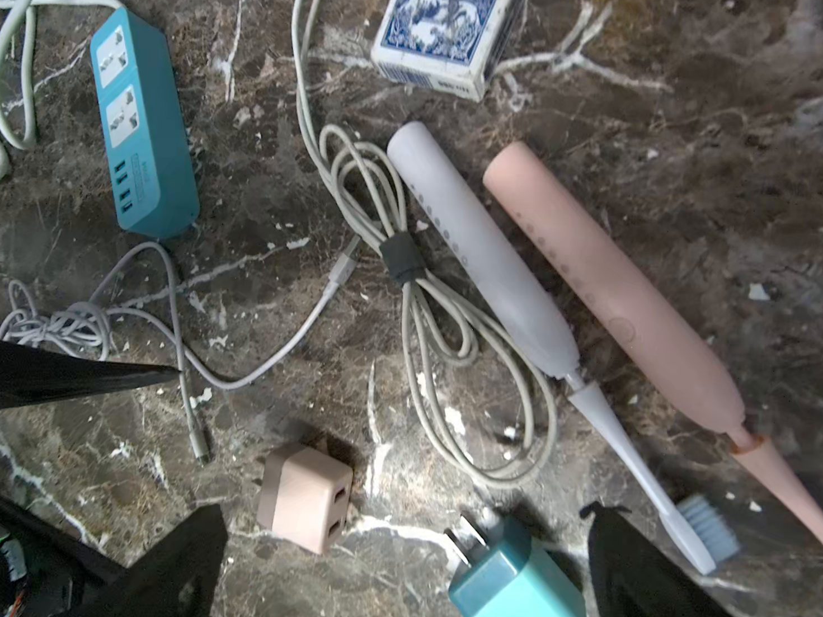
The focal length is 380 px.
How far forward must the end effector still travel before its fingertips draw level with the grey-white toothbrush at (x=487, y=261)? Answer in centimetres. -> 10.2 cm
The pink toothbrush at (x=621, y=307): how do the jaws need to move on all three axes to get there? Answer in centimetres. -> Right: 8.7 cm, up: 1.9 cm, forward: 7.3 cm
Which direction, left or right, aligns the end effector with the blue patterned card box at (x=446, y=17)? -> Right
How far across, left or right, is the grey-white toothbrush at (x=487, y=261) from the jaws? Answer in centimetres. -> Right: 3.8 cm
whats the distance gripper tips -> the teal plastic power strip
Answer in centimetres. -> 30.3 cm
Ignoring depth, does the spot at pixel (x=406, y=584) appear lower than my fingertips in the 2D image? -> Yes
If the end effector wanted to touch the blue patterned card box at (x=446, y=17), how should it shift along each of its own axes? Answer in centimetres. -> Right: 2.0 cm, up: 12.4 cm, forward: 16.7 cm
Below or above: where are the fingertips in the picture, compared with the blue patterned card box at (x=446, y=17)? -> Below
